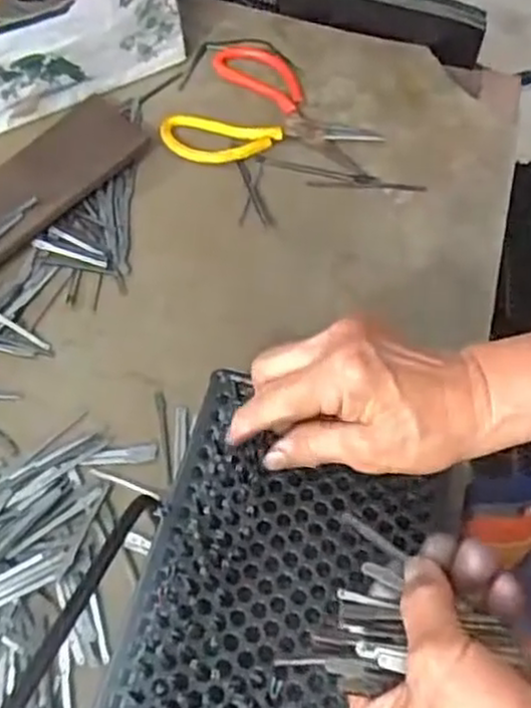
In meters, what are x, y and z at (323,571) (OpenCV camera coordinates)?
(0.029, 0.111, 0.402)

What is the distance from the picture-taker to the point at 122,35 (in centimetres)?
62.5

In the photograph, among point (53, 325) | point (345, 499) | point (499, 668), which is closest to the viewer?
point (499, 668)

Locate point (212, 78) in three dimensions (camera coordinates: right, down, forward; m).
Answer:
(-0.050, -0.261, 0.685)

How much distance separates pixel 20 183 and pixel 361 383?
0.383m

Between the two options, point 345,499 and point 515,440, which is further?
point 345,499

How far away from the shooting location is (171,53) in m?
0.672

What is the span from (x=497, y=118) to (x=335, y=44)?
0.179 meters

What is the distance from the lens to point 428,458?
0.366 metres

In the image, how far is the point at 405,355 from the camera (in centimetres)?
37.3

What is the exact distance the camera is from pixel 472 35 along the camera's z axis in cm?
66.8

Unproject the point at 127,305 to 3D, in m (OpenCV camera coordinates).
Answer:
(-0.106, -0.038, 0.568)

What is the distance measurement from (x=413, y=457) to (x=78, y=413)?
0.255 meters

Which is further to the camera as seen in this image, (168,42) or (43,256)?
(168,42)

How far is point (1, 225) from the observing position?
22.71 inches

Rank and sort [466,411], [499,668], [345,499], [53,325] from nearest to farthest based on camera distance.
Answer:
[499,668] < [466,411] < [345,499] < [53,325]

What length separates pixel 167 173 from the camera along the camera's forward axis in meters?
0.624

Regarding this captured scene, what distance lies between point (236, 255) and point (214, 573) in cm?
27.1

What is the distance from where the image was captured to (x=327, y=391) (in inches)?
14.03

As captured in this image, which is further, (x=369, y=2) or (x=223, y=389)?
(x=369, y=2)

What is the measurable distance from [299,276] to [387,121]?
0.597ft

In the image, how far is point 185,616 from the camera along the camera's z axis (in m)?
0.387

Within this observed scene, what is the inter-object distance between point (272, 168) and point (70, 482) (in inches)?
12.13
